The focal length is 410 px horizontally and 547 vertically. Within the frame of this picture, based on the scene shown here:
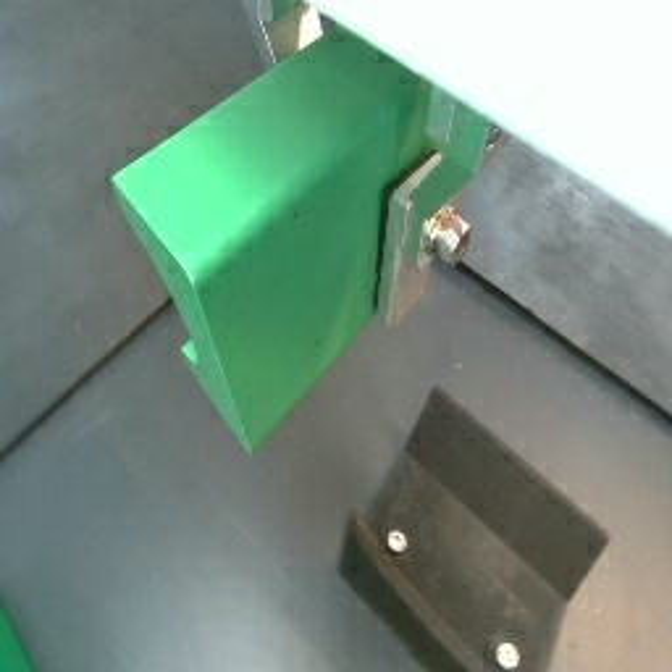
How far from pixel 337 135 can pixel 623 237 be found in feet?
1.04

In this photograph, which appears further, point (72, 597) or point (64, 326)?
point (64, 326)

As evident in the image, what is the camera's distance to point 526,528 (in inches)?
10.11

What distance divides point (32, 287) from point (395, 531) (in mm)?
276

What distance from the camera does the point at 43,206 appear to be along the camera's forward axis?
28.6 centimetres

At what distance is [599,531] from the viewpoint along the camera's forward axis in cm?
23.9

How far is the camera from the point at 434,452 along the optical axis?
0.28m

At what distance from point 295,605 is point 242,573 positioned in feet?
0.12

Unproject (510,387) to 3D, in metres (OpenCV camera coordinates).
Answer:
(0.145, 0.029, 0.325)

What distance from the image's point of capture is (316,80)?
0.11 m

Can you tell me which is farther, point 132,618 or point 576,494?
point 576,494

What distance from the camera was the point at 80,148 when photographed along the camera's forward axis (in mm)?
299

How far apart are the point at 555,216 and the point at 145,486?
35.3 cm

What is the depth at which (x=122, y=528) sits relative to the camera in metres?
0.26

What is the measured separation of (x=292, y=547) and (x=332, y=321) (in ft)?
0.56

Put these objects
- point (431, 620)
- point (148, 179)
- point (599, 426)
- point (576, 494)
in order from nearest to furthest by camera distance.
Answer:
point (148, 179) < point (431, 620) < point (576, 494) < point (599, 426)

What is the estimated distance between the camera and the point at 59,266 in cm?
29.3

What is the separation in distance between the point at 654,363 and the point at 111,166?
17.02 inches

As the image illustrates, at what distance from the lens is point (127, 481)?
0.910 ft

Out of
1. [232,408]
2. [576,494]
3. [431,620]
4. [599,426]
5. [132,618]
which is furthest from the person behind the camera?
[599,426]

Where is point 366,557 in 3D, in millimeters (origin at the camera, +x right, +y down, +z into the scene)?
(19, 82, 205)

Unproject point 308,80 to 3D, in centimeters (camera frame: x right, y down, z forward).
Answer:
(-0.5, -5.2, 10.9)

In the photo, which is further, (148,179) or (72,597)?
(72,597)
